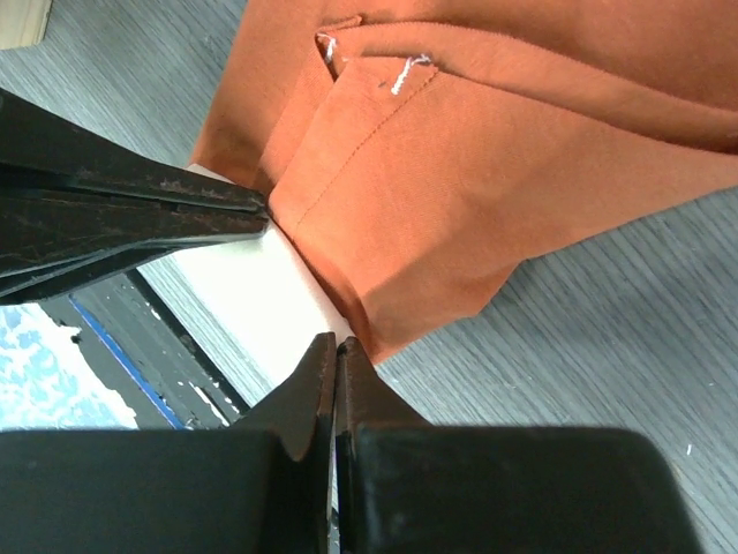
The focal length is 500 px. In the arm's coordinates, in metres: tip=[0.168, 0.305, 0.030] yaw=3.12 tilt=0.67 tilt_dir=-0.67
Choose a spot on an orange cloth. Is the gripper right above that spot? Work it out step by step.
Orange cloth: pixel (575, 112)
Going straight down, the gripper lands at: (369, 311)
Gap right in the image ≈ 0.053 m
Gap up in the image ≈ 0.070 m
Image right, in the arm's axes = (cos(yaw), sin(yaw)) = (cos(3.12), sin(3.12)) = (-1.000, 0.022)
Image up, in the arm's axes = (-sin(yaw), cos(yaw)) = (-0.022, -1.000)
Move = gap right × image right + gap up × image up = 0.053 × (-1.000, 0.022) + 0.070 × (-0.022, -1.000) = (-0.055, -0.069) m
Target = tip + move = (0.168, 0.305) + (-0.055, -0.069) = (0.113, 0.236) m
Distance to move = √((-0.055)² + (-0.069)²) = 0.088 m
Lined up (within 0.02 m)? 0.088 ≥ 0.02, so no
